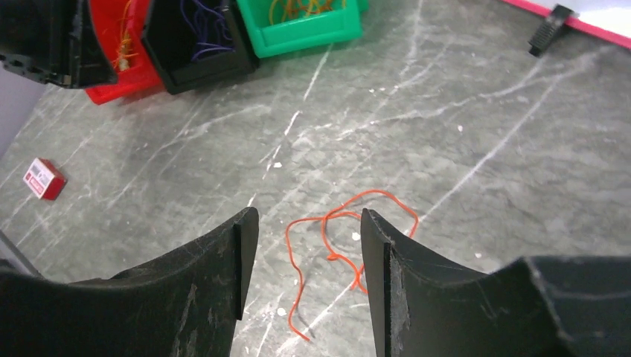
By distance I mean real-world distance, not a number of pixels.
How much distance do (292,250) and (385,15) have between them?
0.266m

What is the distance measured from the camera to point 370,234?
0.115 meters

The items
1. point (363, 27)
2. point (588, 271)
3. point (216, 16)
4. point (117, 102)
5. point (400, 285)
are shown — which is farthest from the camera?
point (117, 102)

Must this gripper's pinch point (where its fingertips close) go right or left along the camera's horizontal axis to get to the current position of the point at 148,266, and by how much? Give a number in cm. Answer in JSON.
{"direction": "left", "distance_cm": 3.9}

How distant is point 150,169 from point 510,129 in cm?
39.8

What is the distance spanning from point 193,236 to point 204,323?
28.9cm

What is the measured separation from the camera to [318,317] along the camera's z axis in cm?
27.5

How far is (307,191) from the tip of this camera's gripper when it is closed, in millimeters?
166

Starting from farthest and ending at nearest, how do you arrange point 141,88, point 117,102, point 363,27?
point 117,102
point 141,88
point 363,27

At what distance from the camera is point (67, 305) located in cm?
4.2

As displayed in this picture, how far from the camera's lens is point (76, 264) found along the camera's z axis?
40.2cm

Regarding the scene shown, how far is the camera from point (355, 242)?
0.283 metres

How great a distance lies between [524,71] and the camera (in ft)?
0.906

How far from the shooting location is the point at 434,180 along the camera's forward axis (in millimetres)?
275

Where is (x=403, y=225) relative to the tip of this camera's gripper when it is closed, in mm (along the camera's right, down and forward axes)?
(75, 23, 124)

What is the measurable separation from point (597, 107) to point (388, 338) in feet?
0.887

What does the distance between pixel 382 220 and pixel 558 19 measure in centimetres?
24.0

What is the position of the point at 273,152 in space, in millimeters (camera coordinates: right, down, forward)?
(-51, -27, 345)

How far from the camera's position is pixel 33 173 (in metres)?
0.466

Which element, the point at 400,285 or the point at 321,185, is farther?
the point at 321,185

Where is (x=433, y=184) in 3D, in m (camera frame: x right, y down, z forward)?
(0.096, 0.007, 0.275)

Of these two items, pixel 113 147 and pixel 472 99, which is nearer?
pixel 472 99

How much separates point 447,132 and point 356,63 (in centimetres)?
12.4

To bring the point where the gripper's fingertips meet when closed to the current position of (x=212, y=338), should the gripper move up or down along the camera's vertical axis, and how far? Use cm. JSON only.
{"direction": "down", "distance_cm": 2.6}

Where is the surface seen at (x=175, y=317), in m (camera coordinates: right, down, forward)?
(-0.030, 0.029, 0.066)

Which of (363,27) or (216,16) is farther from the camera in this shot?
(216,16)

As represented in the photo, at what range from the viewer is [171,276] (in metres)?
0.073
